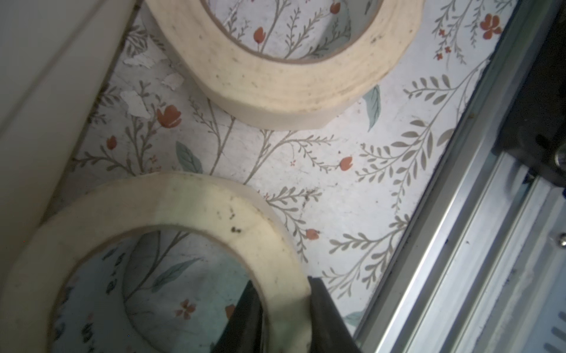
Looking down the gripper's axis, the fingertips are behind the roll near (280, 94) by 2.6 cm.
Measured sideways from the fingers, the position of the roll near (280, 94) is 0.1 cm to the left.
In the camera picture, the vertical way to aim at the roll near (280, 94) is up.
